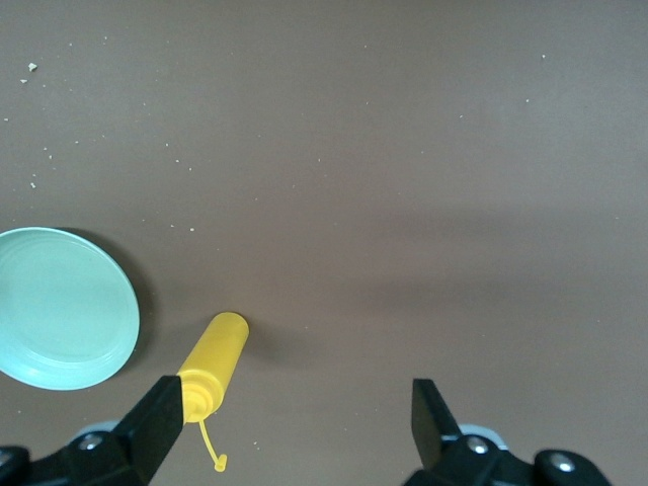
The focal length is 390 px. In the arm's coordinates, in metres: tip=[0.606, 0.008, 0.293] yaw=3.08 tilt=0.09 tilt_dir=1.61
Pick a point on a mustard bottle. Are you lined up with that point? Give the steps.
Mustard bottle: at (211, 365)
Going straight down, the gripper lands at: (312, 244)
Offset right in the image: about -0.094 m
Offset up in the image: about -0.090 m
Image right, in the arm's axes = (cos(yaw), sin(yaw)) = (cos(3.08), sin(3.08)) = (-0.998, 0.062)
Image up, in the arm's axes = (-sin(yaw), cos(yaw)) = (-0.062, -0.998)
Move = offset right * image right + offset up * image up = -0.094 * (-0.998, 0.062) + (-0.090) * (-0.062, -0.998) = (0.099, 0.084) m
New position = tip + move = (0.606, 0.008) + (0.099, 0.084) = (0.705, 0.092) m
Distance to move = sqrt(0.099^2 + 0.084^2) = 0.130 m
Lined up (within 0.02 m)? 0.130 >= 0.02, so no
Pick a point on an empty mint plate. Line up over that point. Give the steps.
Empty mint plate: at (61, 307)
Going straight down, the gripper lands at: (312, 244)
Offset right in the image: about -0.298 m
Offset up in the image: about -0.070 m
Image right, in the arm's axes = (cos(yaw), sin(yaw)) = (cos(3.08), sin(3.08)) = (-0.998, 0.062)
Image up, in the arm's axes = (-sin(yaw), cos(yaw)) = (-0.062, -0.998)
Move = offset right * image right + offset up * image up = -0.298 * (-0.998, 0.062) + (-0.070) * (-0.062, -0.998) = (0.302, 0.051) m
New position = tip + move = (0.606, 0.008) + (0.302, 0.051) = (0.908, 0.059) m
Distance to move = sqrt(0.302^2 + 0.051^2) = 0.306 m
Already lined up (within 0.02 m)? 0.306 >= 0.02, so no
